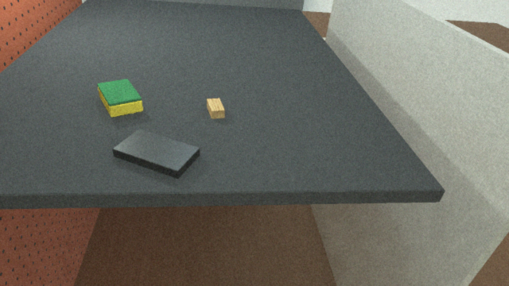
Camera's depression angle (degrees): 35°
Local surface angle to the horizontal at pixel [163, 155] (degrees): 0°
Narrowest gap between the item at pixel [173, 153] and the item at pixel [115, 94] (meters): 0.081 m
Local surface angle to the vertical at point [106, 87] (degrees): 90°
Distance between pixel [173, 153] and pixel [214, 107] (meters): 0.164 m
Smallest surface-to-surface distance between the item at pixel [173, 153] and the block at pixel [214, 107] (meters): 0.115 m
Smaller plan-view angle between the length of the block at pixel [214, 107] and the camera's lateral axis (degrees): 73°
